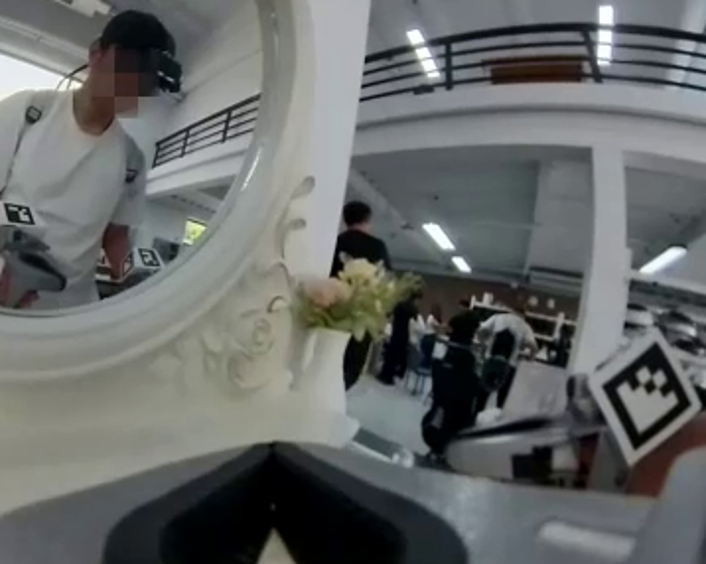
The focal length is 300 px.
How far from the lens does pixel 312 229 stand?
1.542 feet

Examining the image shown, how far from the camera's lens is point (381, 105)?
2.584 m

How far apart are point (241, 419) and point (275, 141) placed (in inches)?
13.61

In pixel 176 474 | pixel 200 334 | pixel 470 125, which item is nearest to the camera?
pixel 176 474

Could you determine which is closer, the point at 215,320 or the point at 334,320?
the point at 215,320

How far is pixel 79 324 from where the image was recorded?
170mm

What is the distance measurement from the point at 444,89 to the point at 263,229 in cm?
294.5

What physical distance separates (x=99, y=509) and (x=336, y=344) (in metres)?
0.442

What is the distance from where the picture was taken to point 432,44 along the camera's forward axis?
2577 millimetres

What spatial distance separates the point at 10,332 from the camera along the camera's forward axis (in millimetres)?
122

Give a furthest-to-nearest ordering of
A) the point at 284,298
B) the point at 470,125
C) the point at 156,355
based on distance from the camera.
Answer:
the point at 470,125
the point at 284,298
the point at 156,355

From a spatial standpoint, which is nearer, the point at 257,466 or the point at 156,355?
the point at 257,466

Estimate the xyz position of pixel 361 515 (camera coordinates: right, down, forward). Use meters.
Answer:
(0.006, 0.057, 0.064)

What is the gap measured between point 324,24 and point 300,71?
17.9 centimetres

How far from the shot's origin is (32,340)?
135 mm

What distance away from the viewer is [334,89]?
48.5cm

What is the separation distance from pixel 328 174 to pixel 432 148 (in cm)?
223.9

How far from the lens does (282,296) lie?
0.401 m

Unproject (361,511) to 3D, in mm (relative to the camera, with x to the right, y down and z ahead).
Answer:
(5, 56, 64)

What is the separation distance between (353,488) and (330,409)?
1.359 feet

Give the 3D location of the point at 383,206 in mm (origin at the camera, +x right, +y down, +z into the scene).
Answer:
(433, -1028, 4144)

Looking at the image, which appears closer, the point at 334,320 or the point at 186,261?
the point at 186,261

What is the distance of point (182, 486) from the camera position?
2.39 inches
